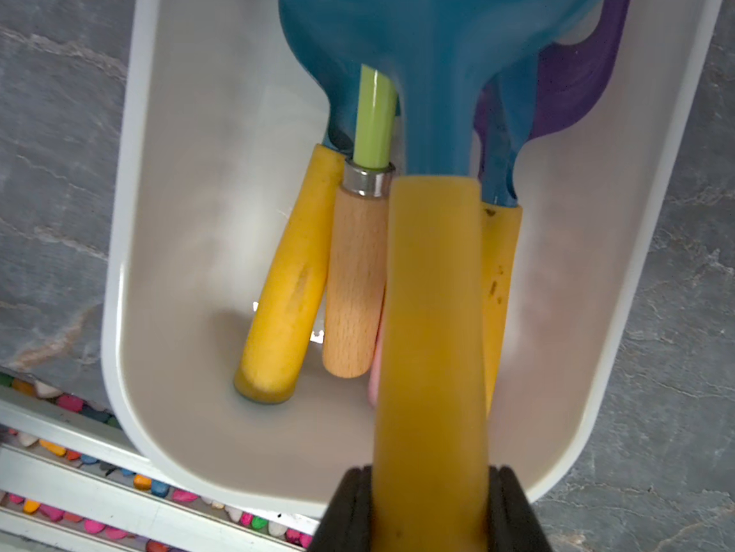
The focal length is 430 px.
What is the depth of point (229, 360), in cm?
18.4
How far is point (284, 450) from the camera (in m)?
0.168
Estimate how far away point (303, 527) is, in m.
0.226
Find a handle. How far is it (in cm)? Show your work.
Location: (280, 331)
Edges: (258, 401), (336, 152)
Apparent size = √((336 - 258)² + (401 - 152)²) = 261 px
Physical size ≈ 10.2 cm
Depth = focal length · physical size / apparent size = 430 · 10.2 / 261 = 16.8 cm
